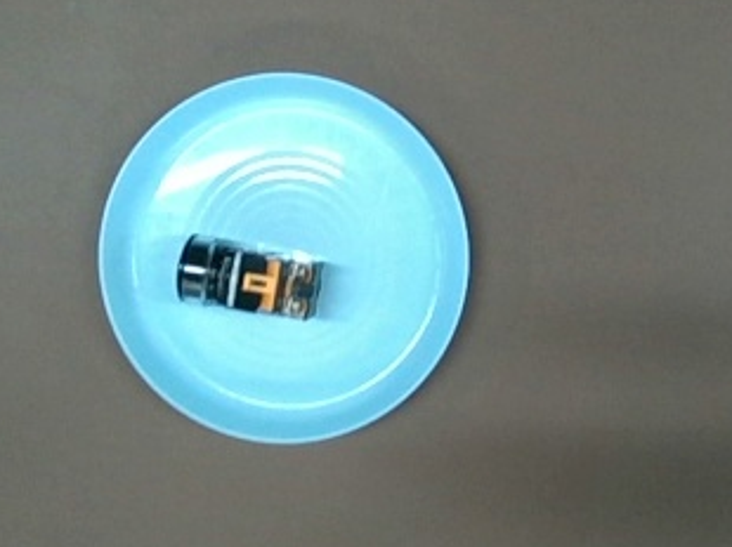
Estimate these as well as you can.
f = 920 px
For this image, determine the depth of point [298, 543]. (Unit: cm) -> Around 48.5 centimetres.
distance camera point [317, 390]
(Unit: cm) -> It's about 47.6 centimetres away.
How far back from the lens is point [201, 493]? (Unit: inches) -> Around 19.2 inches.
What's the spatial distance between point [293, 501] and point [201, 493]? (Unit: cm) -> Just about 4.9 centimetres.
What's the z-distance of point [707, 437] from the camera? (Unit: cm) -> Close to 46.7 centimetres.
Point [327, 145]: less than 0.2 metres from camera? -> no
